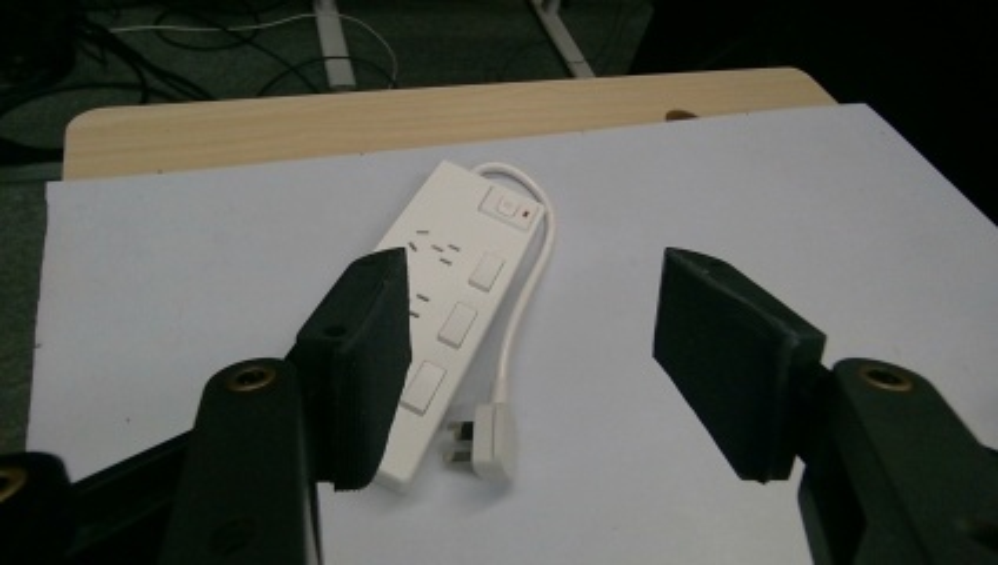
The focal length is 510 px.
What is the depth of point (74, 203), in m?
0.323
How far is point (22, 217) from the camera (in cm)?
101.2
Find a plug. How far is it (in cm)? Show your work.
Location: (490, 431)
Edges: (482, 406), (482, 476)
Apparent size = 476 - 406 = 70 px
Physical size: about 3.5 cm
Depth = focal length * physical size / apparent size = 510 * 3.5 / 70 = 25.5 cm
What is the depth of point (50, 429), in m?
0.251
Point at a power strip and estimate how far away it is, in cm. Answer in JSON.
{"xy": [469, 220], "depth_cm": 35.0}
